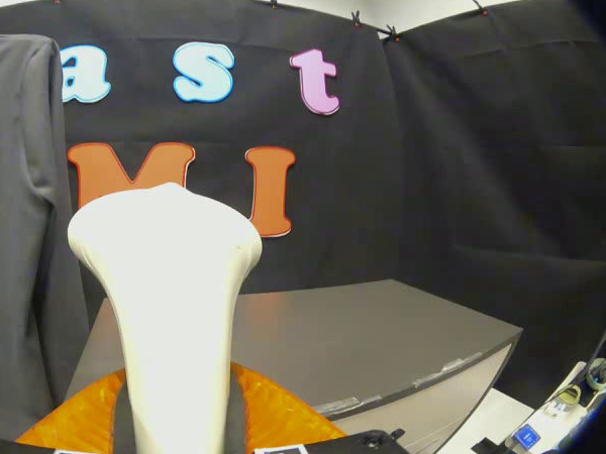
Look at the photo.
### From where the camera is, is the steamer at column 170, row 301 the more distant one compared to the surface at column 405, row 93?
No.

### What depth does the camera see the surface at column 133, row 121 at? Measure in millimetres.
Somewhere near 875 mm.

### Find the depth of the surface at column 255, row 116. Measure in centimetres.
105.1 cm or so.

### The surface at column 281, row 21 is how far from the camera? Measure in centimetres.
I'd say 108.5 cm.

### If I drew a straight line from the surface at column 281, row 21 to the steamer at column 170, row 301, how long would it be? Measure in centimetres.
approx 136.5 cm

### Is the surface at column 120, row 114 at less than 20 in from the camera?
No.

